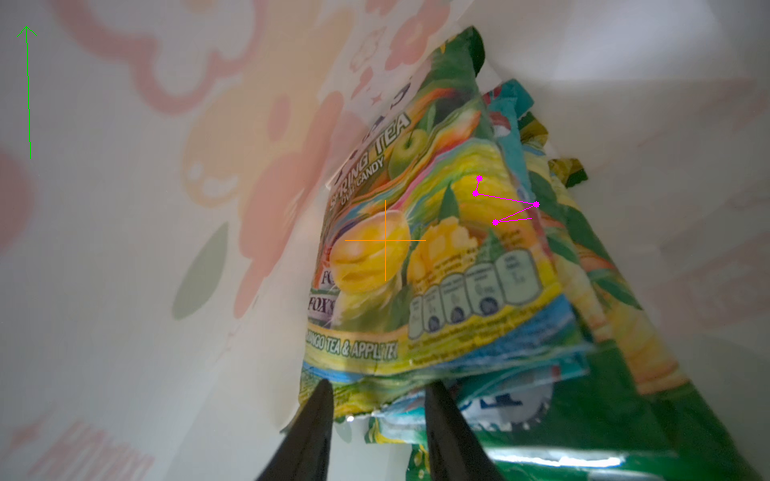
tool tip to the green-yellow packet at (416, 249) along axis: 2.5 cm.
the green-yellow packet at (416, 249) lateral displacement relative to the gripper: Right by 1.5 cm.
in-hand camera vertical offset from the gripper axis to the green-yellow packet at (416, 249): Up by 4.0 cm.
